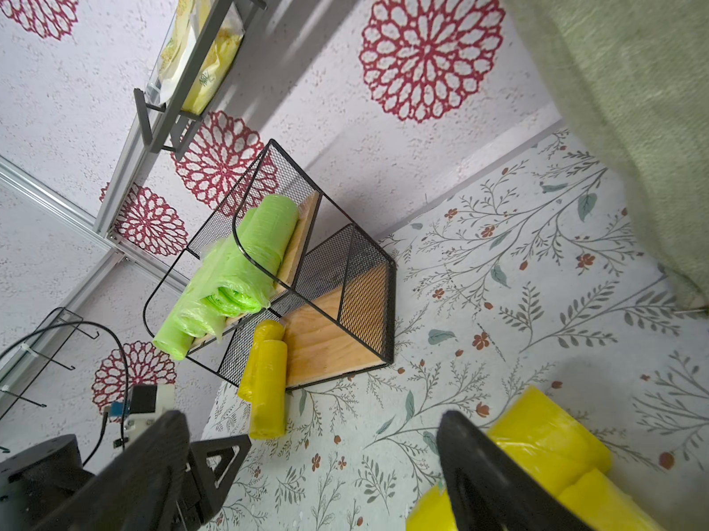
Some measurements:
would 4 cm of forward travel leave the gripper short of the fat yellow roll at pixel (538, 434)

yep

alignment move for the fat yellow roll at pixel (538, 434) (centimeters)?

right by 13.9, then down by 8.4

